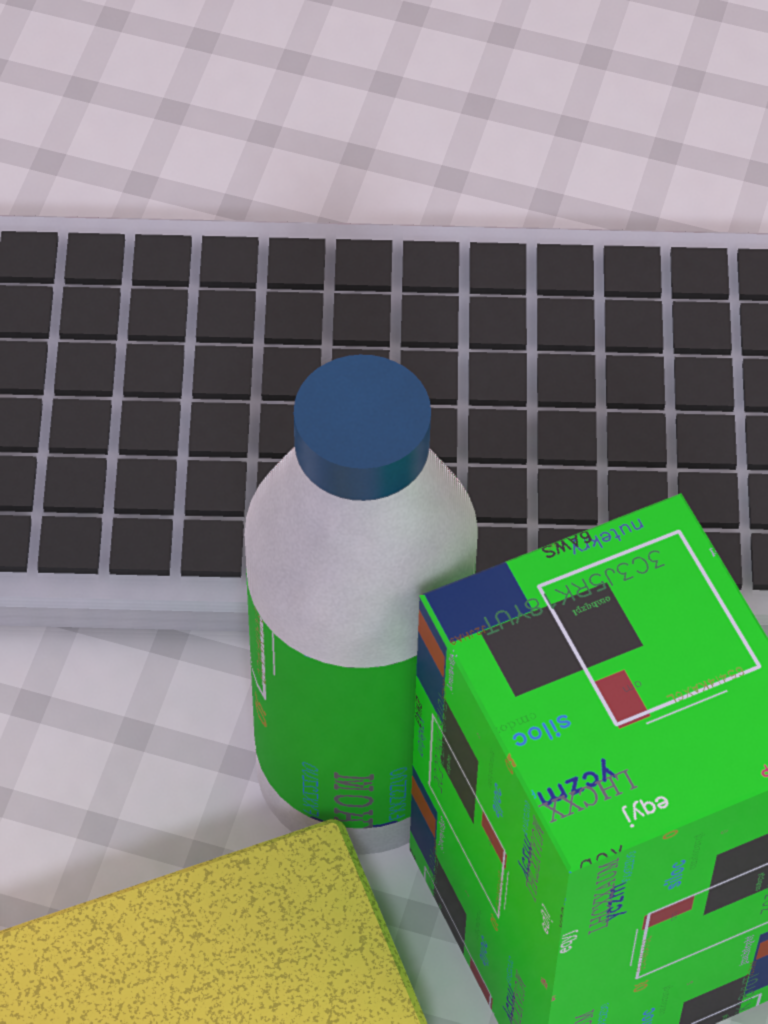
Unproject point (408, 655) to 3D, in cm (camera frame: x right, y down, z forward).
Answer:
(0.6, 3.3, 73.7)

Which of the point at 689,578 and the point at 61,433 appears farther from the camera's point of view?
the point at 61,433

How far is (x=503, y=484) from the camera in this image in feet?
2.824

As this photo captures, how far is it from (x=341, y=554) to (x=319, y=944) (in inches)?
4.47

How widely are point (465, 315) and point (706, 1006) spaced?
216mm

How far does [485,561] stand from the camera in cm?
84.8

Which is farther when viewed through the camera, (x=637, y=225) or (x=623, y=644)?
(x=637, y=225)

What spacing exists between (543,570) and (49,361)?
0.220 meters

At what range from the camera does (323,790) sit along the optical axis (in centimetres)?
79.3

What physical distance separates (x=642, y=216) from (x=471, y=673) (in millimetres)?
267

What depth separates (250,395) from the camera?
877 millimetres

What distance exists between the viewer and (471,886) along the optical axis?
0.768 m

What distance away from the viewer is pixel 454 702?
28.23 inches

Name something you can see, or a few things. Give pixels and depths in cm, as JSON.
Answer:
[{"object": "bottle", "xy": [348, 597], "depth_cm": 71.8}]

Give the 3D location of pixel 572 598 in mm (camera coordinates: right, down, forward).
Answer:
(42, 19, 711)

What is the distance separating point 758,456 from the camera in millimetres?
866

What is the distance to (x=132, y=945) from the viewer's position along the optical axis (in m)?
0.773

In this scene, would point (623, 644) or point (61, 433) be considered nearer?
point (623, 644)
